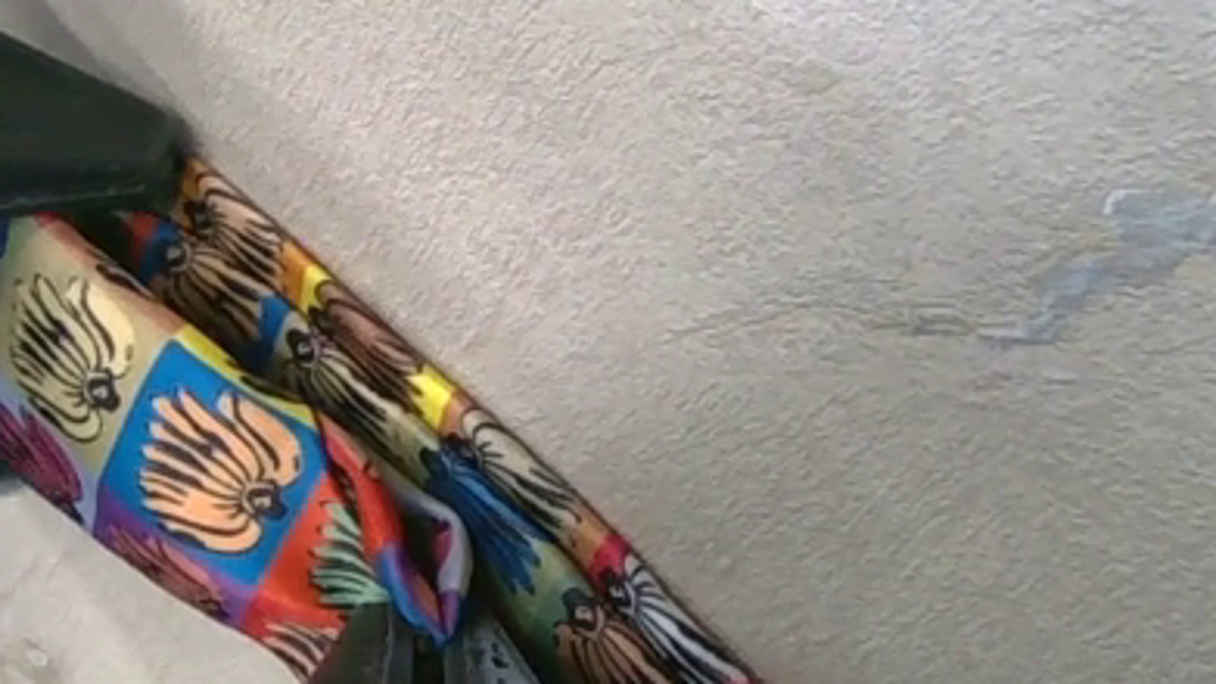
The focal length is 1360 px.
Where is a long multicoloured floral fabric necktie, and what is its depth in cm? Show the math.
Pixel: (197, 393)
Opposite edges: (281, 653), (492, 417)
Apparent size = √((492 − 281)² + (653 − 417)²) = 317 px
Actual size ≈ 3.4 cm
Distance = focal length × actual size ÷ apparent size = 1360 × 3.4 ÷ 317 = 14.6 cm
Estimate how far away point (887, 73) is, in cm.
10.6
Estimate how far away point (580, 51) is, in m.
0.126
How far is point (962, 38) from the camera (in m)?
0.101
